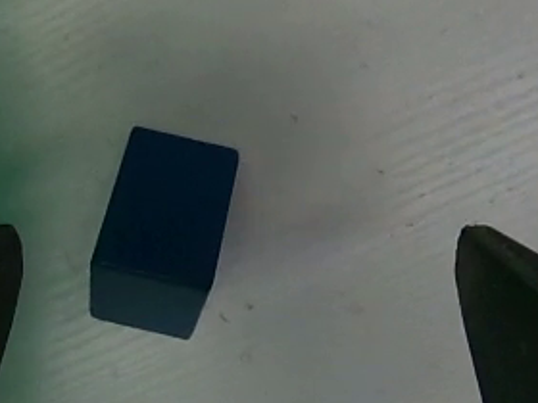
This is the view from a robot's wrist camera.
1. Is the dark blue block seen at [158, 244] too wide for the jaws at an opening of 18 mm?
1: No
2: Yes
2
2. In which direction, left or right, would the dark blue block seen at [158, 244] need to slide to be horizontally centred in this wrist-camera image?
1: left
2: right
2
